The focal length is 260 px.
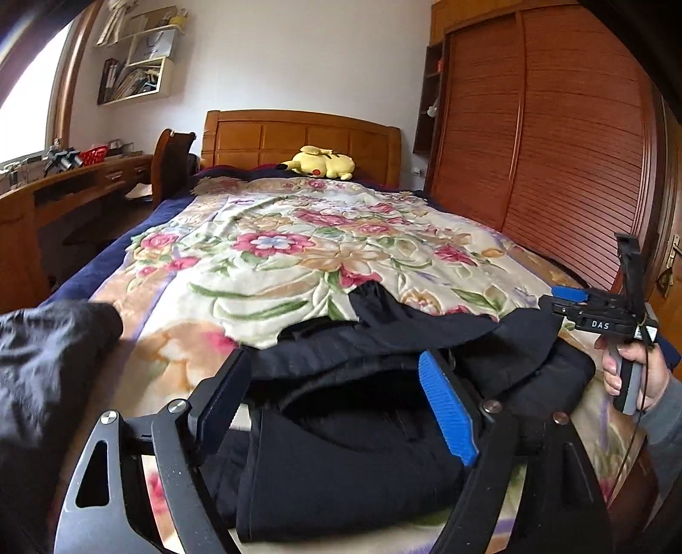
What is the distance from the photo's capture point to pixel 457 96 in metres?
1.148

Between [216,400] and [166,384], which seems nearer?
[216,400]

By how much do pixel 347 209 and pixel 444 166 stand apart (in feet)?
2.681

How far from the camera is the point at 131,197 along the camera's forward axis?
1024 mm

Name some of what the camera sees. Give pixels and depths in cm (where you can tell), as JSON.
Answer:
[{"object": "floral blanket", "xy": [264, 256], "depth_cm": 54.6}, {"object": "black garment", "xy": [350, 460]}]

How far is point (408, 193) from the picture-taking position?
1.578 meters

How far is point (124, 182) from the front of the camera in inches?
41.25

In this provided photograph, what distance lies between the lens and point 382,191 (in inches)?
61.48

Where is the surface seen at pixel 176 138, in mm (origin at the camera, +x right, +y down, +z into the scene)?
(-694, -653, 866)

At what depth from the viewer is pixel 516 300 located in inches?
19.52

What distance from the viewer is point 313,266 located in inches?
21.04

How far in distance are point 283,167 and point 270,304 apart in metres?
1.213

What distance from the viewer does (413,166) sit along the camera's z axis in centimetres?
183.7

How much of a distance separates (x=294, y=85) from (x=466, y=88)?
1.113 m

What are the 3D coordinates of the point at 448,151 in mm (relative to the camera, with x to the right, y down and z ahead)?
(690, -819, 1339)

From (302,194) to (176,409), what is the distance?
4.056ft

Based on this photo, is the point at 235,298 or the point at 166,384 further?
the point at 235,298

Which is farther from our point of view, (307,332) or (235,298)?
(235,298)
